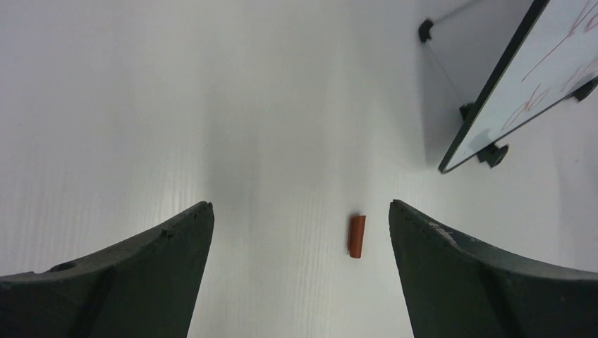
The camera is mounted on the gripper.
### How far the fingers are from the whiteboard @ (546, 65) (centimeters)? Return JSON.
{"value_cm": 22.1}

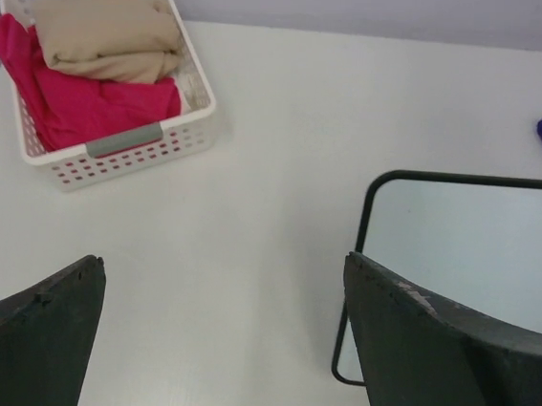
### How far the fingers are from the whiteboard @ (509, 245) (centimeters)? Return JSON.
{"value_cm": 23.6}

